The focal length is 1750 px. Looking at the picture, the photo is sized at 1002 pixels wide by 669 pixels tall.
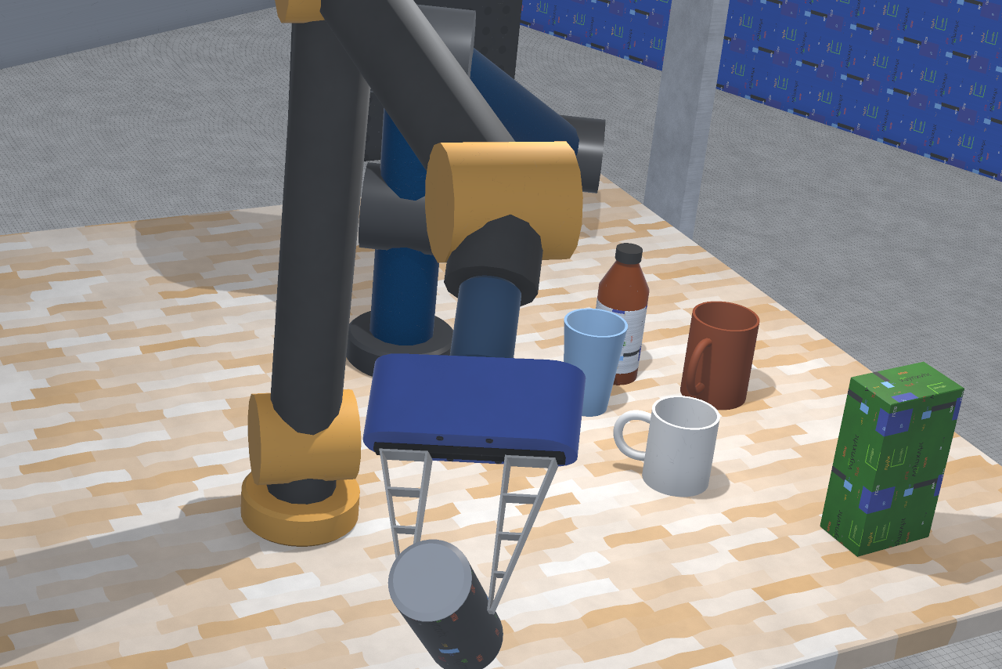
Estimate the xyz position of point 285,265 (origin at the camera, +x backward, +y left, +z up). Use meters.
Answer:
(-1.541, 0.190, 0.061)

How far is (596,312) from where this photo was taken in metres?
1.95

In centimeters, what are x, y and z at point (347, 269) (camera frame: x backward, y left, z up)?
(-154.6, 13.6, 5.8)

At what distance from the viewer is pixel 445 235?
1242mm

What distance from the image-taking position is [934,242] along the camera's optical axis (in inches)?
188.01

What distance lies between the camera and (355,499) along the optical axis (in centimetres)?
168.4

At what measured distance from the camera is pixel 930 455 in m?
1.72

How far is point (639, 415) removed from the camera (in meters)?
1.81

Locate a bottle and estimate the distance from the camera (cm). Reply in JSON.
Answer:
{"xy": [627, 304], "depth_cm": 196.6}

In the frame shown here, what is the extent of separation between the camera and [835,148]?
537.9 cm

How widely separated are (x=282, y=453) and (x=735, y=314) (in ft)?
2.04

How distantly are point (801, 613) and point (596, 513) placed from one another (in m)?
0.24

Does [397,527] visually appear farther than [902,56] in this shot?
No

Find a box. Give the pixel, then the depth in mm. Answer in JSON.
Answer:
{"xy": [891, 457], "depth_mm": 1693}

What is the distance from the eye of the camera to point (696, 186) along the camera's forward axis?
336.4cm

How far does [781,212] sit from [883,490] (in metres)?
3.22

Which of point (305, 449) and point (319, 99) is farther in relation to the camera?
point (305, 449)

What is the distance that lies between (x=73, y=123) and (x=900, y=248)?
233.8cm

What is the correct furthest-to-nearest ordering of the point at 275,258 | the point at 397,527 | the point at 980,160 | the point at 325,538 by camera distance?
the point at 980,160 → the point at 275,258 → the point at 325,538 → the point at 397,527
